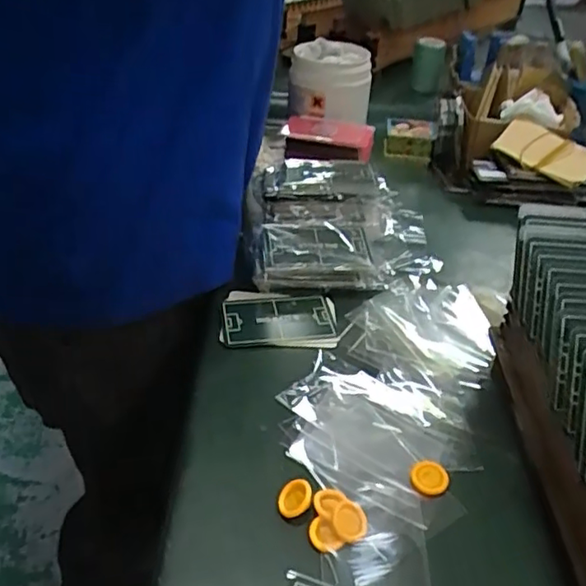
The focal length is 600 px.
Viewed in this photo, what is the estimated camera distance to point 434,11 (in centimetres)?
87.7

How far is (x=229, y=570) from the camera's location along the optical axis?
296 mm

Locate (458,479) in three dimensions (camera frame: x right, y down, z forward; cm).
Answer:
(9.6, 10.8, 34.6)

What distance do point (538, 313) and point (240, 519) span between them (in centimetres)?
19.9

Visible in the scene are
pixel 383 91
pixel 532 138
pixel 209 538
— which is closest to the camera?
pixel 209 538

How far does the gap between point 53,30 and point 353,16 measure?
2.030 ft

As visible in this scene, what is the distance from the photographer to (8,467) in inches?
48.52

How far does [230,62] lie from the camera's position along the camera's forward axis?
409 mm

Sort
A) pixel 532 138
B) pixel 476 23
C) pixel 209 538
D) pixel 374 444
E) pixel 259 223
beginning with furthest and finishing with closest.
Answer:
pixel 476 23 > pixel 532 138 > pixel 259 223 > pixel 374 444 > pixel 209 538

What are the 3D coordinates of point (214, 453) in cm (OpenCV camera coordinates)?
(-4.6, 9.3, 34.7)

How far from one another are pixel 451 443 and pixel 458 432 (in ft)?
0.04

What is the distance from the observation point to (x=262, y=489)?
333 mm

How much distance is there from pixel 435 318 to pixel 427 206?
0.624ft

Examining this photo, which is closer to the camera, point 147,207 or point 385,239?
point 147,207

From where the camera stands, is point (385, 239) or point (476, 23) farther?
point (476, 23)

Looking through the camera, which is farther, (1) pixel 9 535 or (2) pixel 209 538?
(1) pixel 9 535

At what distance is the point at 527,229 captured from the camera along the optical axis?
14.35 inches

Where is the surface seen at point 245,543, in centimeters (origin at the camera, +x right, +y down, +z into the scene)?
(-2.4, 12.9, 30.8)

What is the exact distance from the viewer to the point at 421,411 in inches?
15.07

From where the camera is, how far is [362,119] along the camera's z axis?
2.359 ft

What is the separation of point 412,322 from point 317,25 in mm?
573

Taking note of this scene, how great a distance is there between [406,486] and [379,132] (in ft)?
1.71

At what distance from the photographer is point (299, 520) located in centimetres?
31.7
